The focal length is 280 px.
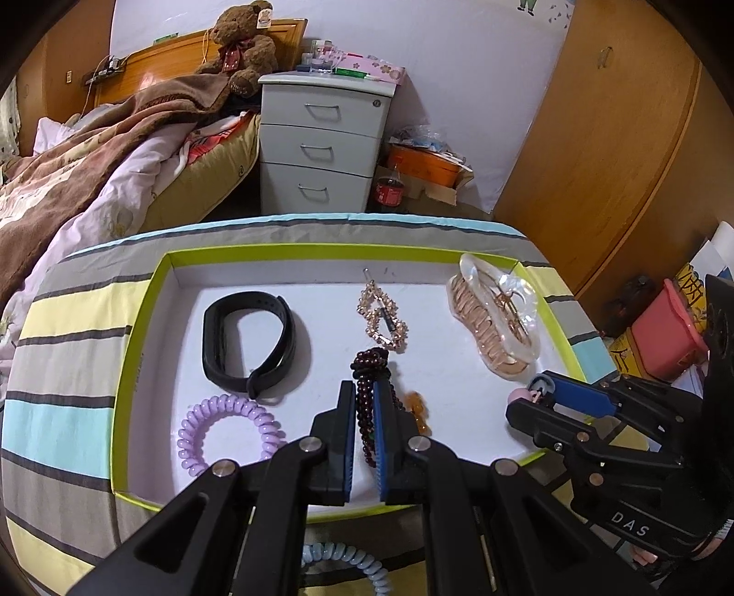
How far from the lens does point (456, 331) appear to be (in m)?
0.194

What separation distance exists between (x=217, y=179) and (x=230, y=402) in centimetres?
73.5

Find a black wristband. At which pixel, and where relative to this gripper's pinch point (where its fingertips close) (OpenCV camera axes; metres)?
(250, 339), offset (-0.066, -0.020, 0.028)

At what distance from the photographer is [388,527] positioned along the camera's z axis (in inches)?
4.35

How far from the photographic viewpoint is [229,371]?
143mm

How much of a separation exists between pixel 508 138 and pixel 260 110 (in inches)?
40.99

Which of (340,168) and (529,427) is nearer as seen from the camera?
(529,427)

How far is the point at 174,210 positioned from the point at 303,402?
62.1 centimetres

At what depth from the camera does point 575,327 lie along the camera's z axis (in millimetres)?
229

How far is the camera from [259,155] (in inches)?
30.35

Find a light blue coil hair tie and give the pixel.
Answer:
[349, 560]

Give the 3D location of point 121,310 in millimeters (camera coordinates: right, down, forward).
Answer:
(-175, -4, 149)

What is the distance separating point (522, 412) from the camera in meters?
0.127

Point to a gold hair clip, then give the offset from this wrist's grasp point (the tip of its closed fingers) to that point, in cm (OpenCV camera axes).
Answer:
[383, 317], offset (1.4, -3.4, 5.4)

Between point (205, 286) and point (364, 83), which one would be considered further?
point (364, 83)

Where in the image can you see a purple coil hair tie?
[220,431]

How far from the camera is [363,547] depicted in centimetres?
10.2

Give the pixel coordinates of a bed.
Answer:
[92,156]

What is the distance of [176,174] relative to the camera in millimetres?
489

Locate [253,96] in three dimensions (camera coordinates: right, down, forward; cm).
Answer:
(-35.2, -70.9, 65.6)

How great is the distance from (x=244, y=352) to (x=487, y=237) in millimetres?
276

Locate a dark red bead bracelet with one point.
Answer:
(372, 367)
